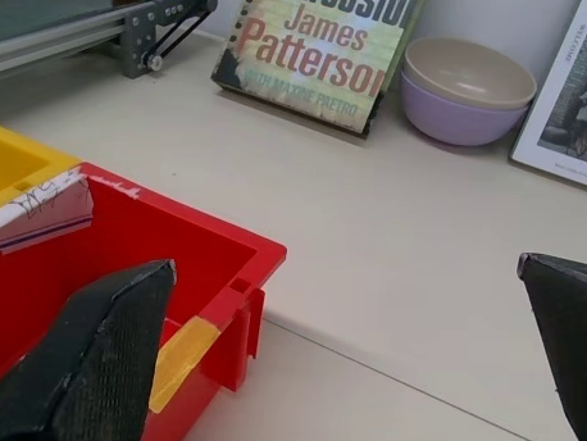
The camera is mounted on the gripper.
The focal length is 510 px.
So how far away from us is the spot at (50, 369) in this picture? 0.062 m.
From the camera's point of view, is the spot at (427, 403) more than 0.39 m away? (yes/no) No.
Tell me the distance from the camera to the spot at (565, 266). 0.089 m.
Does the gap between the lens and the spot at (103, 62) exceed 0.4 m? (yes/no) Yes.
From the camera, how far is the spot at (486, 36)? 0.586 m.
Between the spot at (195, 35) and the spot at (46, 371), what's closest to the camera? The spot at (46, 371).
